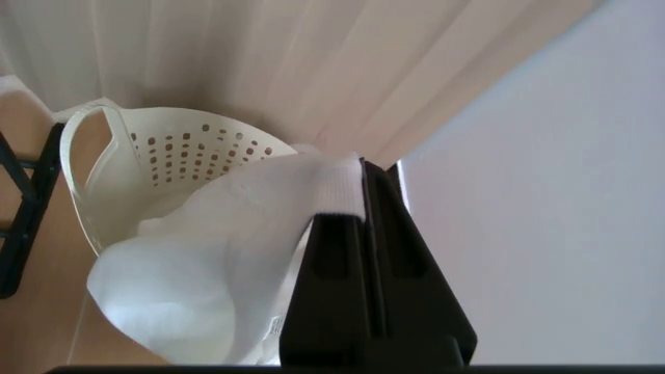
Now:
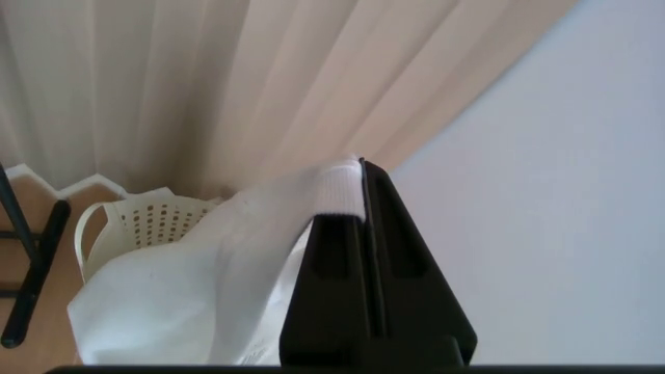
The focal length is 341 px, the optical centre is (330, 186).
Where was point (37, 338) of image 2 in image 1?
[33, 288]
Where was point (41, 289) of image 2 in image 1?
[36, 229]
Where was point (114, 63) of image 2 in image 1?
out of view
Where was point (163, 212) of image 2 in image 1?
[186, 135]
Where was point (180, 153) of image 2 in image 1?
[207, 62]
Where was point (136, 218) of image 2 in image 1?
[151, 141]
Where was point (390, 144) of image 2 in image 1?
[486, 57]
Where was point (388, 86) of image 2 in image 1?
out of view
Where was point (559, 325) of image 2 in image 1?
out of view
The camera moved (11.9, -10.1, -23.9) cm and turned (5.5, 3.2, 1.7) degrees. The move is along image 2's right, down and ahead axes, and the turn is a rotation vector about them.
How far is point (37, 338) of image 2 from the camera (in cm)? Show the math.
In image 1: (33, 288)
Lens distortion: small
Corrected for the turn = (33, 288) rotated by (-5.5, -3.2, -1.7) degrees = (-10, 342)
Shift in x = -10 - 37 = -47 px
Pixels from centre = -10 - 330 = -340 px
Depth = (focal length * move right - pixels from centre * move ahead) / shift = (341 * 11.9 - (-340) * (-23.9)) / (-47) = (4057.9 - 8126) / (-47) = -4068.1 / (-47) = 86.6 cm
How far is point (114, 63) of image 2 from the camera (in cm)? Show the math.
In image 1: out of view, so can't triangulate
Depth by eye ~ 72.6 cm
